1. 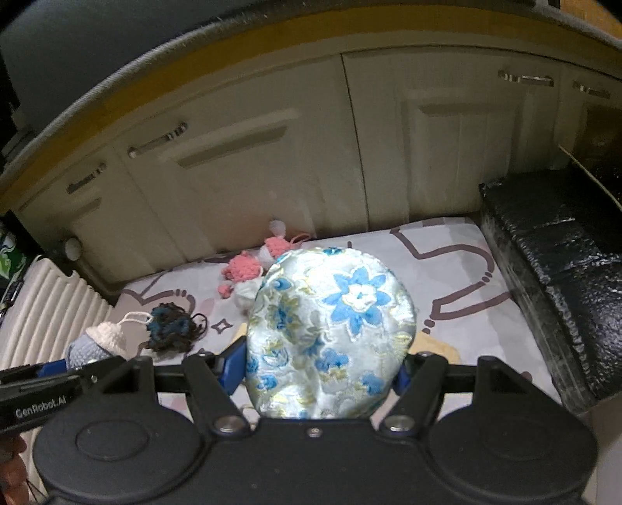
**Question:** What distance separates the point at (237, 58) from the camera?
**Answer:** 0.245 m

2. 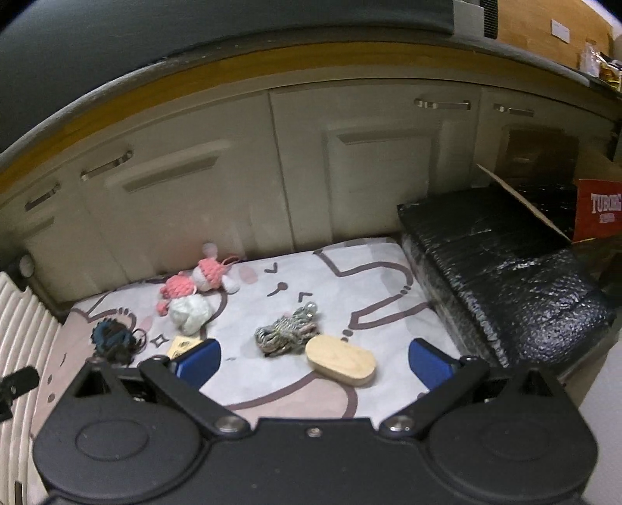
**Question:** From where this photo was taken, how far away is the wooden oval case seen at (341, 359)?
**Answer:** 0.338 m

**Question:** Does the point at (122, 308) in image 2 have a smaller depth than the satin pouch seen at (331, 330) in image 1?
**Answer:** no

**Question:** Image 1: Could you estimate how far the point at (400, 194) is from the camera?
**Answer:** 0.430 m

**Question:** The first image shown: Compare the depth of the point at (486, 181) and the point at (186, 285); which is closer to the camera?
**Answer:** the point at (486, 181)

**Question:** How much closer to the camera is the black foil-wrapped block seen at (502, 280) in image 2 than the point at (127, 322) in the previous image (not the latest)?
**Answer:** 0.141 m

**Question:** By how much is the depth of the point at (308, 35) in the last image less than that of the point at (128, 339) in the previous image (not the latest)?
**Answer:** 0.179 m

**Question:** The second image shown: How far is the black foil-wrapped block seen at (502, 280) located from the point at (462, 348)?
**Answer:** 0.104 m

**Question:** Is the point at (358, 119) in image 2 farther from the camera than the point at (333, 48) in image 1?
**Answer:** yes

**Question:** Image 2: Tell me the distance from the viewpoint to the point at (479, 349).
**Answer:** 0.295 m

